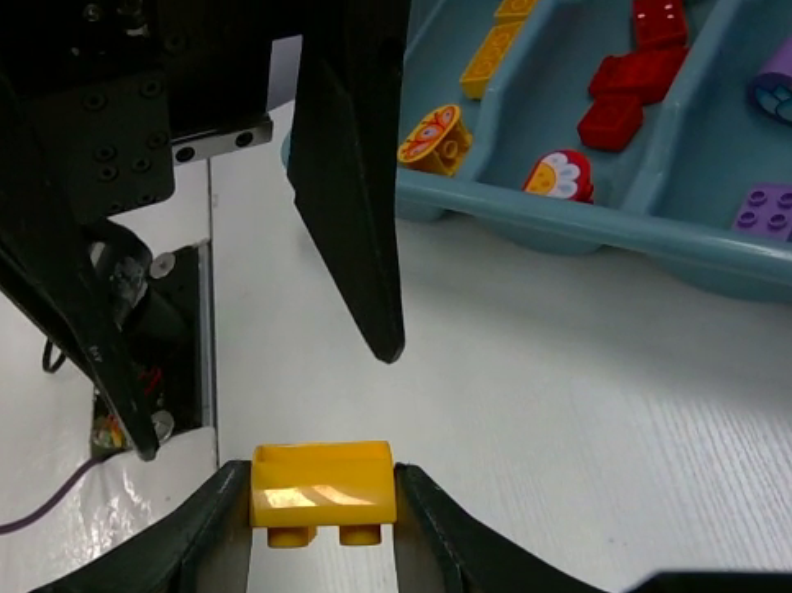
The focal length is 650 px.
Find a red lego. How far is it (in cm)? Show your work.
Position in the image: (614, 118)
Endpoints: (593, 148), (631, 95)
Span in pixels = √((631 − 593)² + (148 − 95)²) = 65 px
Actual span ≈ 4.4 cm
Depth = focal length × actual span / span in pixels = 650 × 4.4 / 65 = 44.0 cm
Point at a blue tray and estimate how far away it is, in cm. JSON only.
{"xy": [668, 195], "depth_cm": 39.8}
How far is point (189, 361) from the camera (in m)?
0.564
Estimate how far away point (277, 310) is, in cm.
55.4
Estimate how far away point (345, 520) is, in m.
0.137
